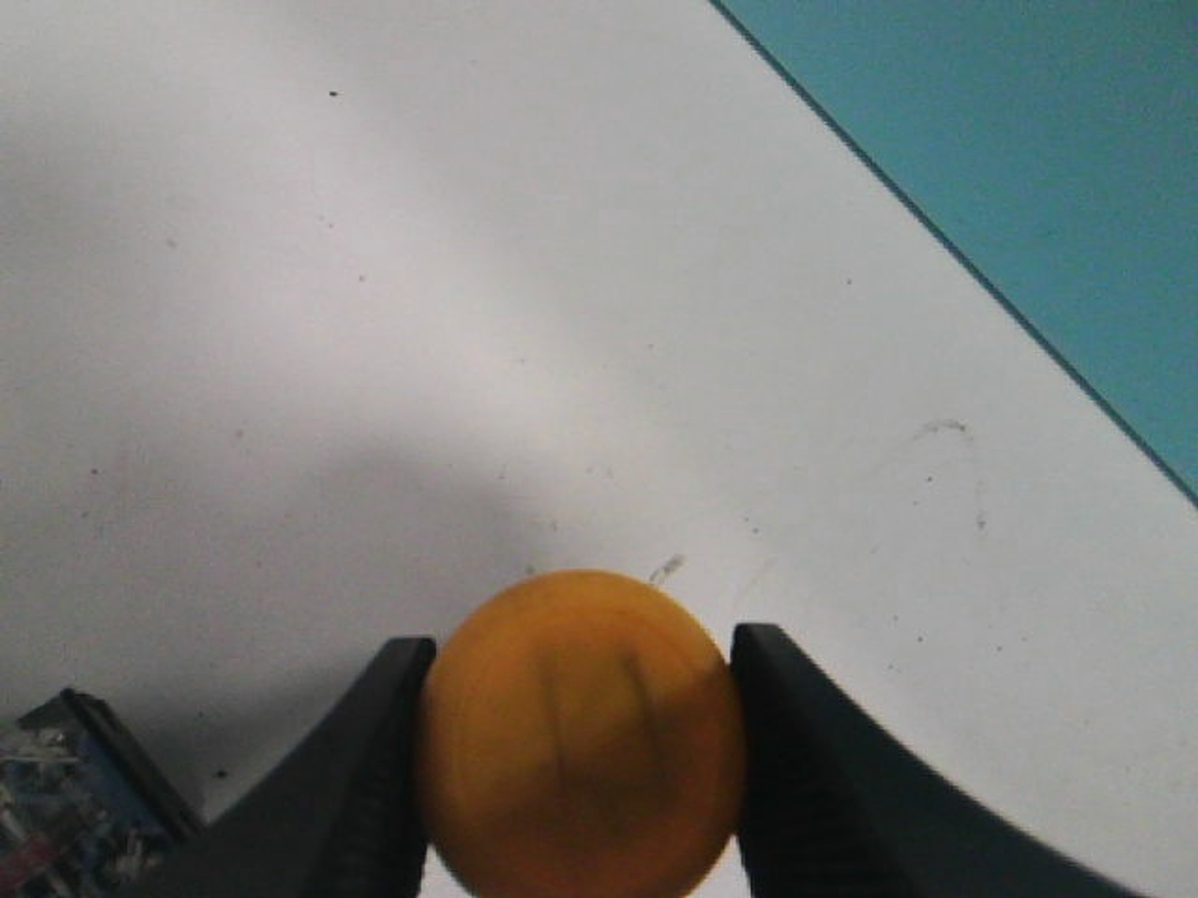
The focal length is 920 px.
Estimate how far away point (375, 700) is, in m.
0.086
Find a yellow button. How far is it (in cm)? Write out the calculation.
Location: (581, 749)
Edges: (420, 734), (742, 734)
Apparent size = 742 − 420 = 322 px
Physical size ≈ 3.2 cm
Depth = focal length × physical size ÷ apparent size = 920 × 3.2 ÷ 322 = 9.1 cm
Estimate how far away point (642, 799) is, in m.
0.088
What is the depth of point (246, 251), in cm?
19.5
